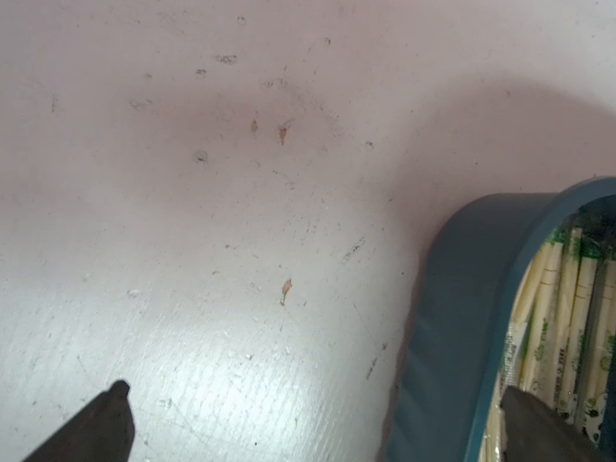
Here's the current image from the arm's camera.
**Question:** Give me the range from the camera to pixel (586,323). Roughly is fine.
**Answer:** 0.21m

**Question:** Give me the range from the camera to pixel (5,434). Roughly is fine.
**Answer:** 0.15m

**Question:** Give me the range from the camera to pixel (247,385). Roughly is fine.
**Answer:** 0.17m

